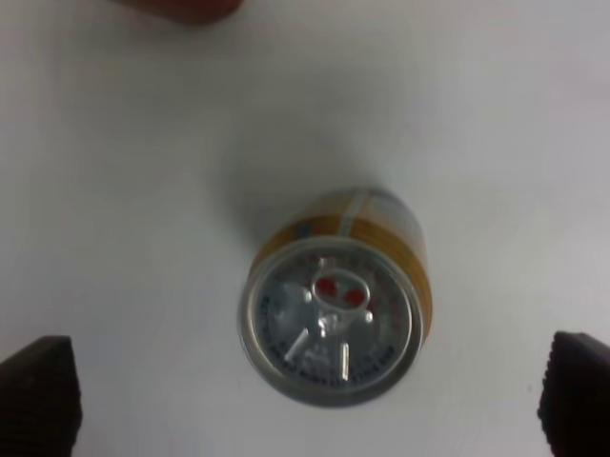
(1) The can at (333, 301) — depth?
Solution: 18.6 cm.
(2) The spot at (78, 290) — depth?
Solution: 29.4 cm.
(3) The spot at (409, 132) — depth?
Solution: 25.1 cm.
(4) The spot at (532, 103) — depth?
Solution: 24.0 cm.
